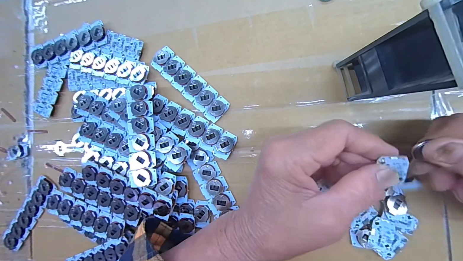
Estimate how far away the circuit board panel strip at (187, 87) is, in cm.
22.7
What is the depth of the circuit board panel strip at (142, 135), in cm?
20.8
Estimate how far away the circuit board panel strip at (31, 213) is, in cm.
25.7
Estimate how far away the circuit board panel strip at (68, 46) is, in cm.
24.9
